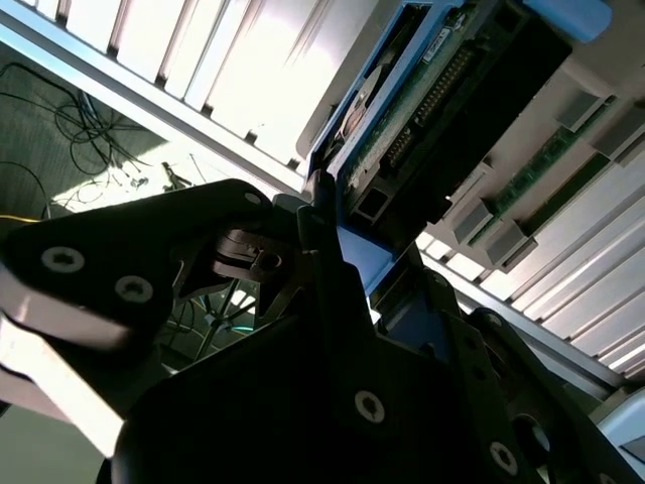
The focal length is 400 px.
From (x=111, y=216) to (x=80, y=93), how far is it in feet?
4.378

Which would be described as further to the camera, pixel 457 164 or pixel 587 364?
pixel 587 364

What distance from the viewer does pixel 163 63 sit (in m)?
0.299

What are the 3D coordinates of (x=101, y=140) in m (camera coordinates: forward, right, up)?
(1.230, -0.685, 0.309)

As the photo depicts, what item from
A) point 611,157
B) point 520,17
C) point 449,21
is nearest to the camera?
point 520,17

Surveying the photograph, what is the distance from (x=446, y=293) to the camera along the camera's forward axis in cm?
12.1

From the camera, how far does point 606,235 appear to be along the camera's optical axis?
334mm

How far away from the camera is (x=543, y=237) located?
1.116 feet

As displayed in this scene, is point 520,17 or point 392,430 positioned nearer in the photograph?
point 392,430

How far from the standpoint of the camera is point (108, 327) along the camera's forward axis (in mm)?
63

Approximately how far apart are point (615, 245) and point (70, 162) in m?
1.443

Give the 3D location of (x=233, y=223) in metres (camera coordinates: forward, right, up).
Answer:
(0.100, -0.022, 0.004)

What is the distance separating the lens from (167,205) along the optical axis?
92 millimetres

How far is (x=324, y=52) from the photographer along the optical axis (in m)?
0.284

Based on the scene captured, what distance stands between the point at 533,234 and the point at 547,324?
0.393ft

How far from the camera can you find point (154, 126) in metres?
0.324

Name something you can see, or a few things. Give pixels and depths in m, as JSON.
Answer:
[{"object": "disk", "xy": [454, 91], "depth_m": 0.112}]

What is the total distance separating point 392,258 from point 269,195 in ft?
0.753
